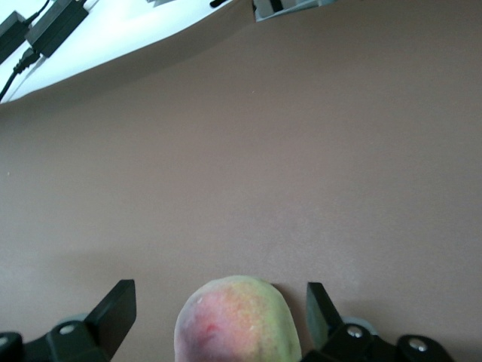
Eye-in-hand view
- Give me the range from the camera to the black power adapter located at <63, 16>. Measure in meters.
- 0.509 m
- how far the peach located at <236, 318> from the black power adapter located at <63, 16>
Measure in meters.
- 0.597 m
